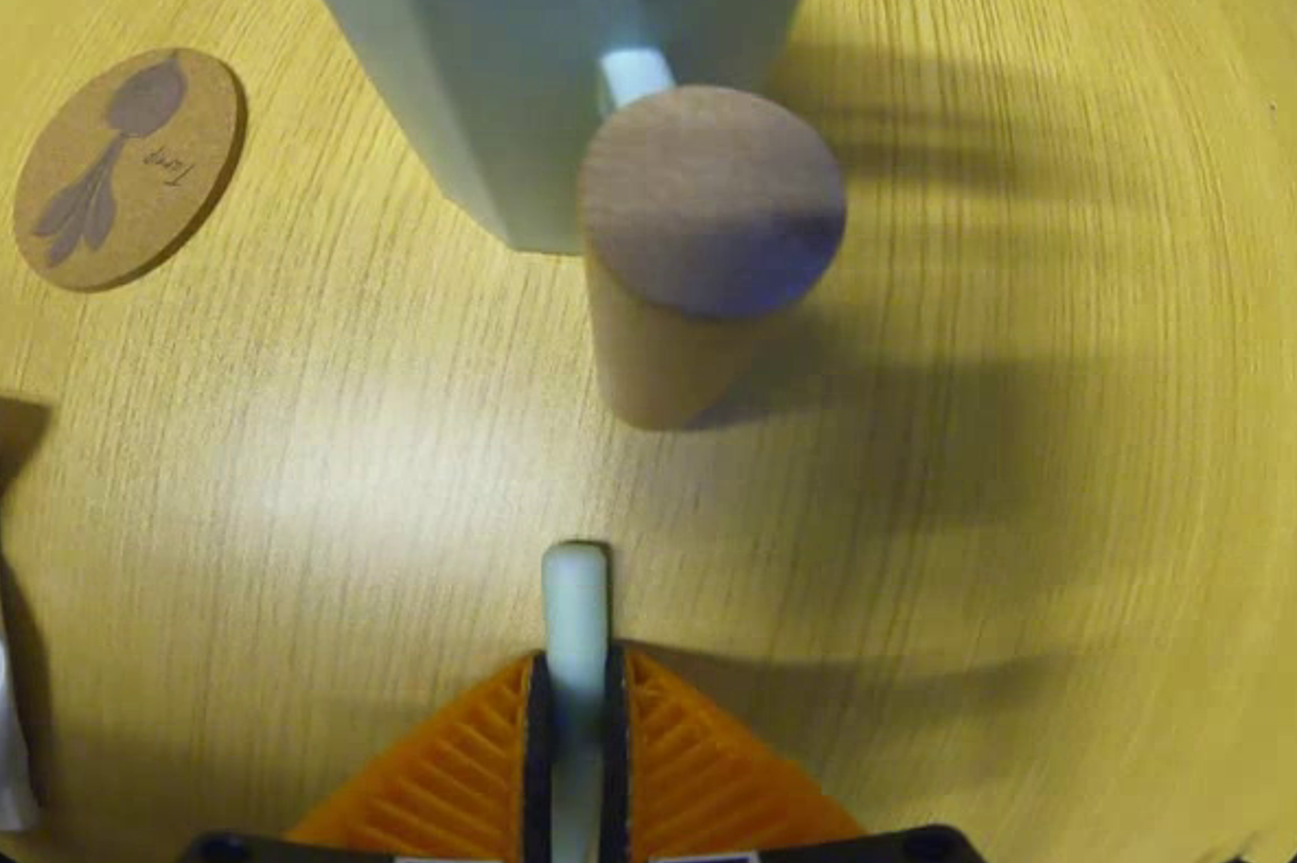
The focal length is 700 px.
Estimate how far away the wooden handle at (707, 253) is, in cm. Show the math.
Physical span: about 1.9 cm
Edge pixels: (587, 266), (840, 240)
Span in the image = sqrt((840 - 587)^2 + (266 - 240)^2) = 254 px
Distance = focal length * physical span / span in the image = 700 * 1.9 / 254 = 5.2 cm
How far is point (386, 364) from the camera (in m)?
0.154
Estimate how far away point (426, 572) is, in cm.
14.6
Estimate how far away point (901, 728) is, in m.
0.136
